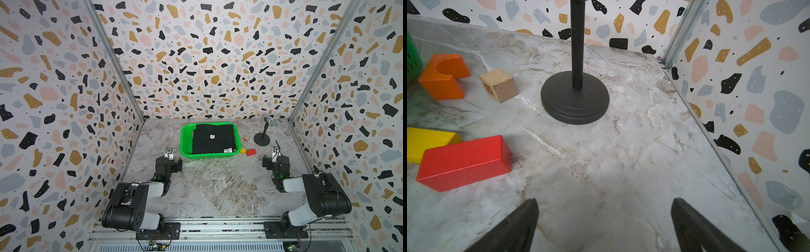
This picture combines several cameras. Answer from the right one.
I'd like the distance from the camera to the mic stand seen at column 575, row 98.
Answer:
0.213 meters
I'd like the distance from the camera to the wood cube seen at column 498, row 85.
Answer:
0.190 meters
I'd like the distance from the camera to the red block seen at column 464, row 161.
Answer:
0.124 meters
Could you tell me whether the wood cube seen at column 498, row 85 would fit into a gap 0.077 meters wide?
Answer:
yes
